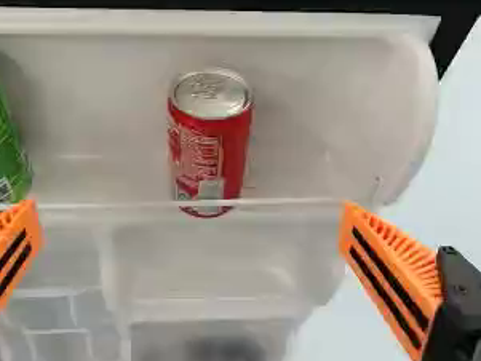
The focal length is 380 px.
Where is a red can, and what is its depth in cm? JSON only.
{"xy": [208, 101], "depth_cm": 23.9}
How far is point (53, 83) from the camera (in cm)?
27.6
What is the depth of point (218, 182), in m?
0.261
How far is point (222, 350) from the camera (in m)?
0.596
